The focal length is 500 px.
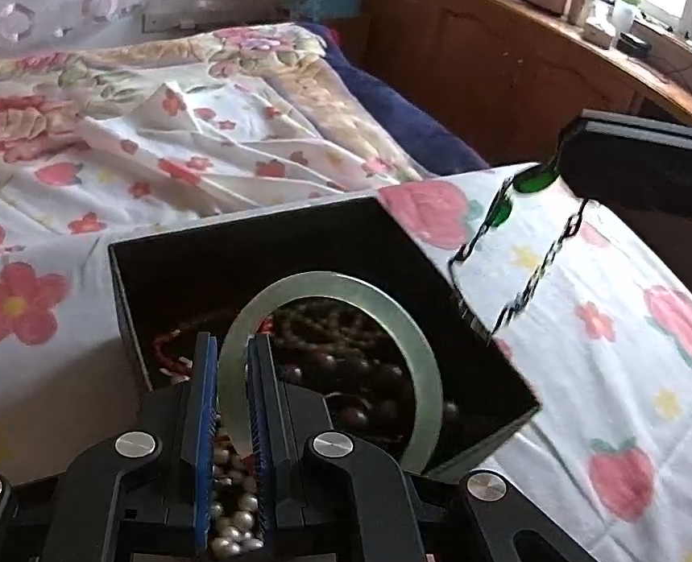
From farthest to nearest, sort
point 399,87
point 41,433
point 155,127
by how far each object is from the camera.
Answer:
point 399,87, point 155,127, point 41,433

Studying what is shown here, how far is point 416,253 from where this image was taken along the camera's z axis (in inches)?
8.43

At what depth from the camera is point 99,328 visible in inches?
8.18

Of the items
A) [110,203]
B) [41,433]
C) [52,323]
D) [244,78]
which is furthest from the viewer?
[244,78]

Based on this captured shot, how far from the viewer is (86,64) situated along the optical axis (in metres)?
0.930

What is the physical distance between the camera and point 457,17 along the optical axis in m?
1.407

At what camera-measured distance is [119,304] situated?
165mm

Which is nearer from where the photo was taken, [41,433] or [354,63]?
[41,433]

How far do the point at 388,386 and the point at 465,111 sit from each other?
4.954 ft

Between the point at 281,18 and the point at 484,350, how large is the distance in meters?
1.864

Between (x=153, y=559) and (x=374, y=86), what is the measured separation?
3.635ft

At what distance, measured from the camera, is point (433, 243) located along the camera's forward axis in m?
0.311

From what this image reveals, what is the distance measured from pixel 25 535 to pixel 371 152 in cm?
87.5

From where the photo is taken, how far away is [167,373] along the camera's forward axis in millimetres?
180

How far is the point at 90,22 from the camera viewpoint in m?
1.488

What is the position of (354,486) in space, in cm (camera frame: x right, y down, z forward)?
(0.3, 3.2, 7.3)

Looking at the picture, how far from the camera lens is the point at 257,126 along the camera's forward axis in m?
0.875

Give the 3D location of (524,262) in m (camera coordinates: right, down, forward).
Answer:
(0.122, -0.009, 0.321)

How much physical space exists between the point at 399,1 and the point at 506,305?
1.618 meters

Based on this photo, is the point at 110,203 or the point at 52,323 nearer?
the point at 52,323

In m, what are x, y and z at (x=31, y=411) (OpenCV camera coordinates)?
(-0.126, 0.058, 0.171)

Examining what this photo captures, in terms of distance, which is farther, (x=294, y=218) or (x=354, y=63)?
(x=354, y=63)

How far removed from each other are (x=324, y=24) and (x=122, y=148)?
3.820 ft
